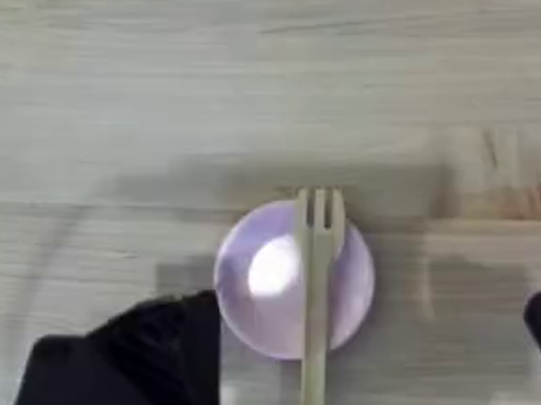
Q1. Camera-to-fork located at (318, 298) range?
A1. approximately 332 millimetres

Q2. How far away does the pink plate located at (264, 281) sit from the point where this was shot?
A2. approximately 343 millimetres

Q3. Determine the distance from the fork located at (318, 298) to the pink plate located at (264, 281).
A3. approximately 29 millimetres

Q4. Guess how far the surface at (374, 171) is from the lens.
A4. approximately 352 millimetres

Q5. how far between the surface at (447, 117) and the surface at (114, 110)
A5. approximately 170 millimetres

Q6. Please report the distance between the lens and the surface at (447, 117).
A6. approximately 354 millimetres

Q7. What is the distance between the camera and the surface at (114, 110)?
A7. approximately 353 millimetres

